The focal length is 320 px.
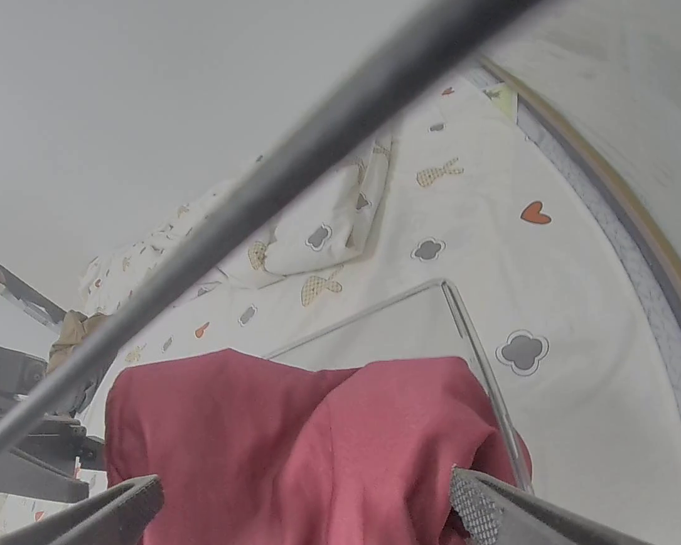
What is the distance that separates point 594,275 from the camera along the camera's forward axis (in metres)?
0.289

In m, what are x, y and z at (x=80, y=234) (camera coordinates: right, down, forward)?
(-1.365, -0.246, 1.422)

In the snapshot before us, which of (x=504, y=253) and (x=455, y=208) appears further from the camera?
(x=455, y=208)

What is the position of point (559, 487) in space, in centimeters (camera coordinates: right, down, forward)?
(17.3, 15.5, 19.1)

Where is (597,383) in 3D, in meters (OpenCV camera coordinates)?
(0.220, 0.085, 0.227)

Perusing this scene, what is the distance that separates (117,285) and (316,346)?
3.892 ft

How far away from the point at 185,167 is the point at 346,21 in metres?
0.748

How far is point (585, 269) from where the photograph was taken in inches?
11.76

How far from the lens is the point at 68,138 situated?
3.412 feet

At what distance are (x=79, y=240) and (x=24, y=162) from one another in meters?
0.512

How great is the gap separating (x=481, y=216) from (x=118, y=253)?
5.047ft

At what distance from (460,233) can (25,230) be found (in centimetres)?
224.2

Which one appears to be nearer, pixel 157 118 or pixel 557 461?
pixel 557 461

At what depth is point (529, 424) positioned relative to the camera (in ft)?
0.776

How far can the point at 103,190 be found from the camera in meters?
1.229

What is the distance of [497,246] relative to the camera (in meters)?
0.382

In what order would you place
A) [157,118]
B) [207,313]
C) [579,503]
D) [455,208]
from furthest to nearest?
[157,118], [207,313], [455,208], [579,503]

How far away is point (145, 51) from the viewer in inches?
33.28

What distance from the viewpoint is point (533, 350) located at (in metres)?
0.278

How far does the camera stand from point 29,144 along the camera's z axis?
1.033 metres

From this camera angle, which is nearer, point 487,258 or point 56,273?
point 487,258

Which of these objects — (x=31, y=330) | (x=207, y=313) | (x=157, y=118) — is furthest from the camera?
(x=31, y=330)

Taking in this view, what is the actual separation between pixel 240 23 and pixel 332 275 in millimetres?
837
